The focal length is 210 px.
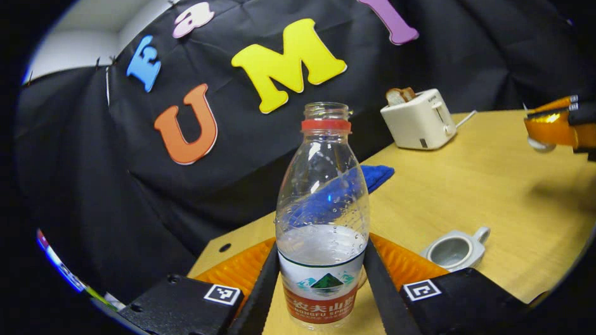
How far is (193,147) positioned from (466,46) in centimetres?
110.0

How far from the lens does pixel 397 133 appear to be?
21.74 inches

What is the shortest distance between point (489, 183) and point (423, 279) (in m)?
0.29

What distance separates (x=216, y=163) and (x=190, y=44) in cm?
57.1

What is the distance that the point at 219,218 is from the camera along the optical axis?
71.5 centimetres

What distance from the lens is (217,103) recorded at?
631 millimetres

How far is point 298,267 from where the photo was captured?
10.5 centimetres

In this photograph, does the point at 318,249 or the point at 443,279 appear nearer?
the point at 443,279

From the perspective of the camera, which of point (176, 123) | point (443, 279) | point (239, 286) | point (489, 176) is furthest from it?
point (176, 123)

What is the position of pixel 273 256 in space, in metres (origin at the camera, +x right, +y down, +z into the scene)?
(-0.017, 0.065, 0.117)

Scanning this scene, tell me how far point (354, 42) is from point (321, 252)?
0.71m

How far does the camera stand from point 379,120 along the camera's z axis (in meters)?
0.62

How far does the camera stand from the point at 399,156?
1.751 feet

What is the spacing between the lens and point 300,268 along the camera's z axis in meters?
0.10

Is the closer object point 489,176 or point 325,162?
point 325,162

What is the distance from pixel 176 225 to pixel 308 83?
0.82m

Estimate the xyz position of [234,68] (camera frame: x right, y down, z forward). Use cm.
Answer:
(-23.3, -38.6, 59.9)

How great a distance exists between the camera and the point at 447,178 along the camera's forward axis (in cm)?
31.0

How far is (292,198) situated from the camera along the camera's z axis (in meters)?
0.11

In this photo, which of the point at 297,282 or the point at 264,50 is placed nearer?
the point at 297,282

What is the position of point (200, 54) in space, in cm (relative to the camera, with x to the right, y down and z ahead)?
(-39.8, -47.9, 59.8)

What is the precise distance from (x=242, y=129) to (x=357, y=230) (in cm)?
60.0

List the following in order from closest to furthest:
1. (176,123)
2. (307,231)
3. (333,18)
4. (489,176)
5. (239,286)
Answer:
1. (239,286)
2. (307,231)
3. (489,176)
4. (333,18)
5. (176,123)
